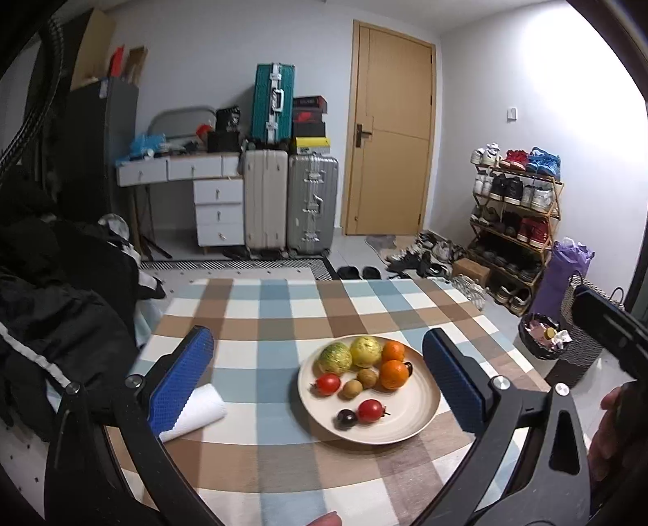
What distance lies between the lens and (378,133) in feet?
6.722

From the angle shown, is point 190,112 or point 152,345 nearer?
point 152,345

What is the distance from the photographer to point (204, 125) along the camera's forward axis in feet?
5.109

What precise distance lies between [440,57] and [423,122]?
0.872 m

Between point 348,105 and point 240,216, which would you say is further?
point 348,105

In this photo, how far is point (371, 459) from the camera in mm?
219

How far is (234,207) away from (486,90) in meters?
2.251

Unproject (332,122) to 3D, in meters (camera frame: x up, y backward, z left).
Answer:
(1.209, -1.932, -0.081)

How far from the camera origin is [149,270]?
4.755ft

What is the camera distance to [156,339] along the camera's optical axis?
35.3 cm

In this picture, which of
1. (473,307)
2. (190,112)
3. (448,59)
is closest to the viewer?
(473,307)

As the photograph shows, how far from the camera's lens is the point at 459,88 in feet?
5.580

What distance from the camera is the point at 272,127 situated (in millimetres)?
1472

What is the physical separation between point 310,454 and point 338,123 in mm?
2238

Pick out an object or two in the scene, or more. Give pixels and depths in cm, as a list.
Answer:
- dark plum [346, 418]: 25.5 cm
- white paper roll [197, 411]: 22.2 cm
- shoe rack [517, 219]: 125.3 cm
- checked tablecloth [258, 309]: 48.3 cm
- cream plate [406, 415]: 27.5 cm

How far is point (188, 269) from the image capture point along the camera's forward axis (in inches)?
60.07

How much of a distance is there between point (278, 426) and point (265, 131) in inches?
65.20

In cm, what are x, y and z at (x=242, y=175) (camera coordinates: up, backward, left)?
(58.6, -155.2, 54.4)
